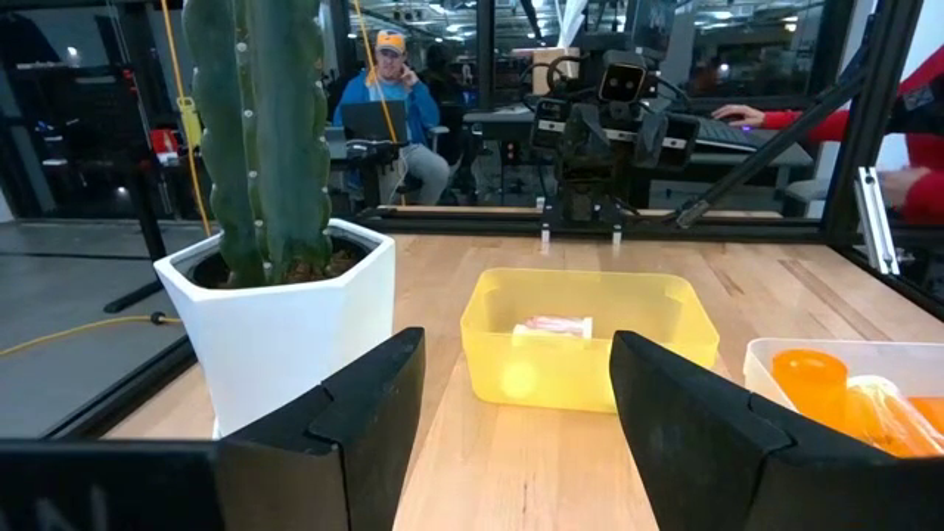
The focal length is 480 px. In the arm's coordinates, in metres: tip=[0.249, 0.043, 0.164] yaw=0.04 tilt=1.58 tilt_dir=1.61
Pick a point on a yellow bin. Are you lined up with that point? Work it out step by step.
Yellow bin: at (546, 370)
Spot straight below the gripper: below the image
Error right in the image ≈ 0.040 m
Error up in the image ≈ 0.215 m
Image right, in the arm's axes = (cos(yaw), sin(yaw)) = (cos(0.04), sin(0.04)) = (0.999, 0.040)
Image up, in the arm's axes = (-sin(yaw), cos(yaw)) = (-0.040, 0.999)
Move = error right · image right + error up · image up = 0.040 · (0.999, 0.040) + 0.215 · (-0.040, 0.999) = (0.031, 0.216) m
New position = tip + move = (0.249, 0.043) + (0.031, 0.216) = (0.280, 0.259) m
Distance to move = √(0.031² + 0.216²) = 0.218 m
Lined up (within 0.02 m)? 0.218 ≥ 0.02, so no
